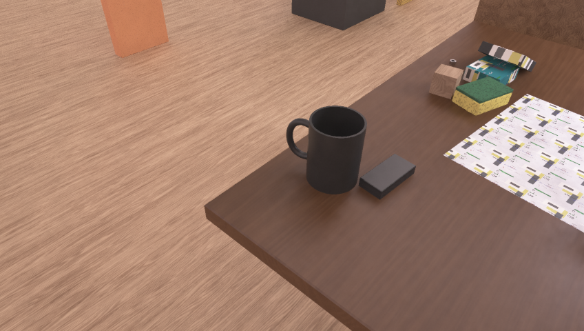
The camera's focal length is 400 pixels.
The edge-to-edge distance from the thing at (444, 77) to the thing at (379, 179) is 24.0 cm.
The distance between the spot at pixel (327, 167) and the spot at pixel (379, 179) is 8.4 cm.
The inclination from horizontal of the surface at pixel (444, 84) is 90 deg.
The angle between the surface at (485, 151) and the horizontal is 0 deg.
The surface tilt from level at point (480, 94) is 0 deg.
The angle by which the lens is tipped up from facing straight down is 50 deg.
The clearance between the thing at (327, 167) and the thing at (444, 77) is 28.8 cm.
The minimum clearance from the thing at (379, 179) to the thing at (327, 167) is 0.4 cm.
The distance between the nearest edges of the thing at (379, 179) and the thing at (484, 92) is 21.7 cm.
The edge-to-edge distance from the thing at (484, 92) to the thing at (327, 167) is 28.0 cm.
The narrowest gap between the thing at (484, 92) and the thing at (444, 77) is 0.6 cm.
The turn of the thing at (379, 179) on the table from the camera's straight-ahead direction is 46 deg.
